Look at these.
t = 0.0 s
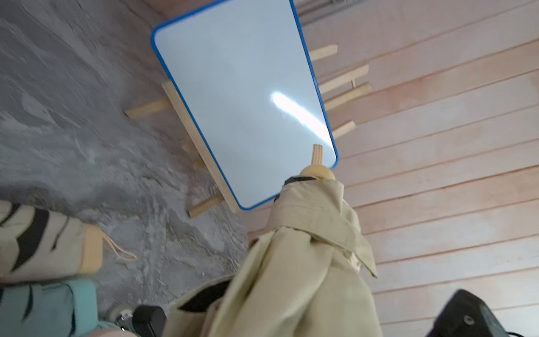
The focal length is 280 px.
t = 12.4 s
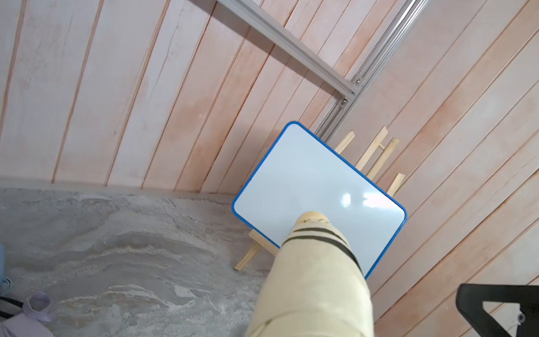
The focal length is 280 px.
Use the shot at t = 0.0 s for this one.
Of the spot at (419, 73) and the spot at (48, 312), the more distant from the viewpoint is the spot at (419, 73).
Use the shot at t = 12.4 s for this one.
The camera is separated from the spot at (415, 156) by 66 centimeters.
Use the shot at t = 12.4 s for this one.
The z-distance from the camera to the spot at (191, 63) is 53 centimeters.
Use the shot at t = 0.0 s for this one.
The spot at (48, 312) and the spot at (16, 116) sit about 19 centimeters from each other.
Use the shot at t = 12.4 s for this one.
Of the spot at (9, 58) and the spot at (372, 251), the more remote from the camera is the spot at (372, 251).
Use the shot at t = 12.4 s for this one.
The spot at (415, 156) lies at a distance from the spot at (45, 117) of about 70 centimeters.
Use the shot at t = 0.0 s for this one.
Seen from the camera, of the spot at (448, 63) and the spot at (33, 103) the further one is the spot at (448, 63).
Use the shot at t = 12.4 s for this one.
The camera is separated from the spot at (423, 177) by 64 centimeters.
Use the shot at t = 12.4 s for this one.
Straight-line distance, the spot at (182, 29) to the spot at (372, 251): 49 centimeters.
